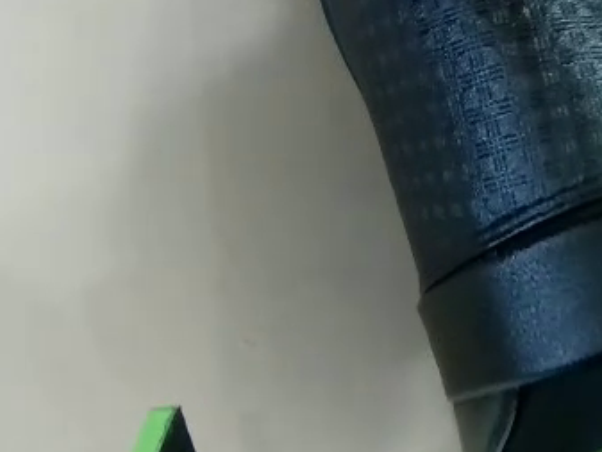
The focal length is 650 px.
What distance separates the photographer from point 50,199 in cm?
17.2

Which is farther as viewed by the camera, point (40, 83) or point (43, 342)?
point (43, 342)

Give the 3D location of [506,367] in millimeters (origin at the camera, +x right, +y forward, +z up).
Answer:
(34, 104, -24)

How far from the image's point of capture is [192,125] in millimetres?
167

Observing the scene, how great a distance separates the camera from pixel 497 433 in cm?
10.9

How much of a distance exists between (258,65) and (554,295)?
97mm

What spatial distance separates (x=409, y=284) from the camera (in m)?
0.190

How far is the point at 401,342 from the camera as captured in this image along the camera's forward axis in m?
0.198

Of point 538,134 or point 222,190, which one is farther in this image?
point 222,190

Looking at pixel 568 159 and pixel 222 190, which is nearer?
pixel 568 159

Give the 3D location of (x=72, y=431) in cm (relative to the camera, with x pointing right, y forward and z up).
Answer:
(-7.9, 20.6, -7.0)

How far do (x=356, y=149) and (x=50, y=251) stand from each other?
0.092 meters

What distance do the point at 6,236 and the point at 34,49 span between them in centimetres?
5.5

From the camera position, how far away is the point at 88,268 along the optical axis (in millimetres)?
181

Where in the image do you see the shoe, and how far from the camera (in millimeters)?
[533,104], 101 millimeters

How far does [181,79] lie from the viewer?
16.1 centimetres

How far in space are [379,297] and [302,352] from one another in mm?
30

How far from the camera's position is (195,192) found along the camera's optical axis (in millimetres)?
174
